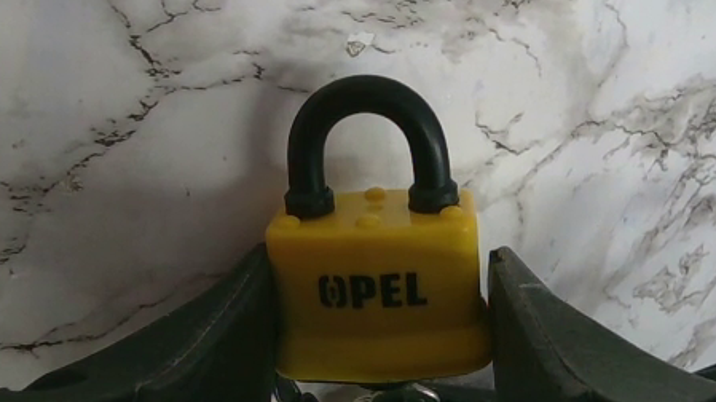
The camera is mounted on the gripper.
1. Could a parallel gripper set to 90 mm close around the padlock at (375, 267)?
yes
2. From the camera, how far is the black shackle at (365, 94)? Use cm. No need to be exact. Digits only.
12
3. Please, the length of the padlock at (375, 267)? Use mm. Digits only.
63
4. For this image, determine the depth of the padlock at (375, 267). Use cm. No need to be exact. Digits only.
12
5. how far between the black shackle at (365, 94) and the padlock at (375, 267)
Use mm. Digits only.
34
